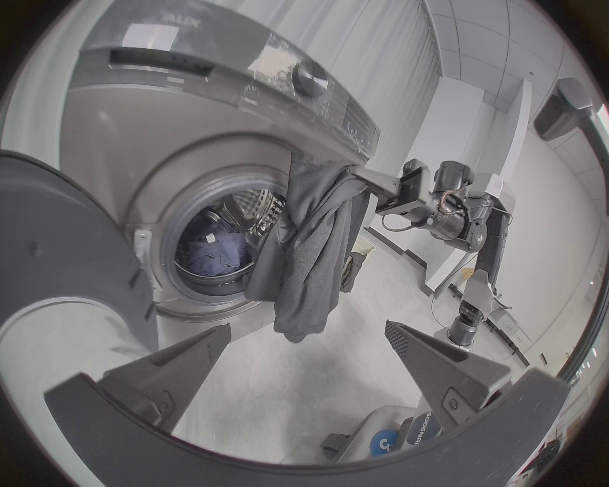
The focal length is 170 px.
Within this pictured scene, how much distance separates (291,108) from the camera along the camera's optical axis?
197 millimetres

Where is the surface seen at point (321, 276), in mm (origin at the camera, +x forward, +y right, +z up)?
(210, 22, -43)

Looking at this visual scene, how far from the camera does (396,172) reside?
2.010 meters

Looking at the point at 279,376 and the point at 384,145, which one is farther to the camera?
the point at 384,145

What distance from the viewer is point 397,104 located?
1.157 meters

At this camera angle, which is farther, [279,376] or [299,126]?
[279,376]

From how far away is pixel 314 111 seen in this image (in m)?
0.217

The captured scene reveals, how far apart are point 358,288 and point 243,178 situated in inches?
46.43

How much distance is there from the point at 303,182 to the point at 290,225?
7.4cm

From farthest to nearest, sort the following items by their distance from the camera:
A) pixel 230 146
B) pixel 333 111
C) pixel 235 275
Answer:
pixel 235 275 > pixel 333 111 > pixel 230 146

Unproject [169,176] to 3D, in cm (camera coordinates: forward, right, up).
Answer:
(16.3, -17.0, 8.4)

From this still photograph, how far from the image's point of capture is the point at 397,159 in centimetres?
182.4

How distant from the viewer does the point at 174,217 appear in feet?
0.641

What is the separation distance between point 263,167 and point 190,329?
0.421 metres

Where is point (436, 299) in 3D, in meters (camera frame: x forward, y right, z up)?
(1.546, 1.545, -0.661)

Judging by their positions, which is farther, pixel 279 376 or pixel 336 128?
pixel 279 376

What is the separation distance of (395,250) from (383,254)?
484mm

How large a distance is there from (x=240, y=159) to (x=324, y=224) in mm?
155

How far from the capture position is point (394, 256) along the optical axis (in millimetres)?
2164

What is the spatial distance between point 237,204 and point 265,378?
658mm

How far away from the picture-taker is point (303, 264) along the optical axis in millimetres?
204

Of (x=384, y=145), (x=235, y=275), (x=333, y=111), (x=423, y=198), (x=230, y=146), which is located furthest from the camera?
(x=384, y=145)

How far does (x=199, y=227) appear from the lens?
1.834ft
